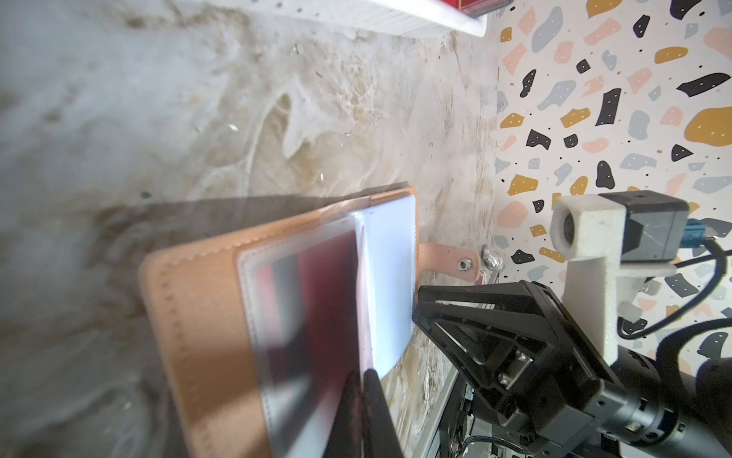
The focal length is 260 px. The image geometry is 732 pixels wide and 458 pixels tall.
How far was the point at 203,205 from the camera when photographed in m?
0.071

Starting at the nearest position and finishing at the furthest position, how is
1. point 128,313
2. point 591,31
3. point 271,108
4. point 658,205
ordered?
point 128,313 < point 271,108 < point 658,205 < point 591,31

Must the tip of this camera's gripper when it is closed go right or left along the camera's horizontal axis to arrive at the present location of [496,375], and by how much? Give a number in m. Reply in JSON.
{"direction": "right", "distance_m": 0.089}

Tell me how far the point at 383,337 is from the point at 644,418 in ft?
0.526

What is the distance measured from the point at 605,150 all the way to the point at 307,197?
578 millimetres

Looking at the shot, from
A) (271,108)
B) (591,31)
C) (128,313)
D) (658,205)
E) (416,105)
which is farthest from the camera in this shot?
(591,31)

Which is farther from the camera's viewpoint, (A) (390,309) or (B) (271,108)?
(A) (390,309)

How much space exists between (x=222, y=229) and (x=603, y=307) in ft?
0.617

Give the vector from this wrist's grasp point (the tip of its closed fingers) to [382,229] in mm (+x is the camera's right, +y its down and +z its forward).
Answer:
(11, -54, 39)

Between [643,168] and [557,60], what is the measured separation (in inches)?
8.73

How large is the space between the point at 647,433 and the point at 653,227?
11.9 centimetres

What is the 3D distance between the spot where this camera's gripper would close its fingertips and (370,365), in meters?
0.041

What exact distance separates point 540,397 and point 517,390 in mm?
12

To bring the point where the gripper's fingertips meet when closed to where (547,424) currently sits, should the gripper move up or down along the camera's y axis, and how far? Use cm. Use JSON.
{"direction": "down", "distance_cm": 4.7}

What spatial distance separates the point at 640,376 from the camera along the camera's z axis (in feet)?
0.518

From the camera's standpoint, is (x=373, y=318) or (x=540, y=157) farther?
(x=540, y=157)

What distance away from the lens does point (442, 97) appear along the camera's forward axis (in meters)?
0.222

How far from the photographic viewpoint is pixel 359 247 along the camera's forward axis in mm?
119

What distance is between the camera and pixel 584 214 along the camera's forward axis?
0.436 feet

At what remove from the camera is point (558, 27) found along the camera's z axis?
433 millimetres

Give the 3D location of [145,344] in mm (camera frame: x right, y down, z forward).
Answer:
(-53, 24, 63)

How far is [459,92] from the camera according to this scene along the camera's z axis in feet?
0.865

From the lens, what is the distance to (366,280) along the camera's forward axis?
12.6 centimetres

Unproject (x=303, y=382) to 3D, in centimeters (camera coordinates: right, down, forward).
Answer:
(-2.1, 4.9, 9.3)

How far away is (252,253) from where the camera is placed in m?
0.076

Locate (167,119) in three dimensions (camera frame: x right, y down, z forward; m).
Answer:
(-0.048, -0.027, 0.063)

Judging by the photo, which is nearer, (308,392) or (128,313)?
(128,313)
